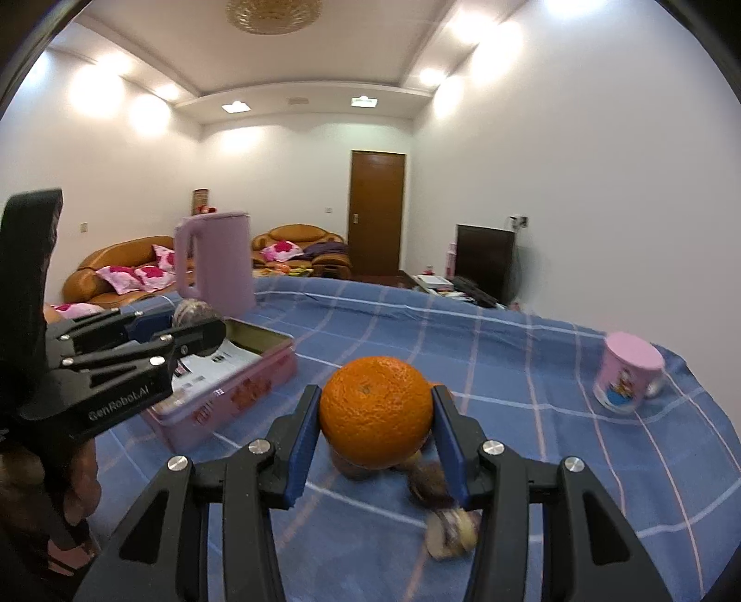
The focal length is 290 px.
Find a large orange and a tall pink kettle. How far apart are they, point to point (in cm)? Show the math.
Large orange: at (376, 402), depth ≈ 9.7 cm
Tall pink kettle: at (222, 255), depth ≈ 49.7 cm
Offset in the image plane ≈ 33.6 cm
Depth offset = 49.7 − 9.7 = 40.0 cm
Distance = √(offset in the image plane² + depth offset²) = √(33.6² + 40.0²) = 52.2 cm
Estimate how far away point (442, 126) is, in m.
2.68
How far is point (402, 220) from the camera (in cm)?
446.4
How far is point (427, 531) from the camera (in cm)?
15.1
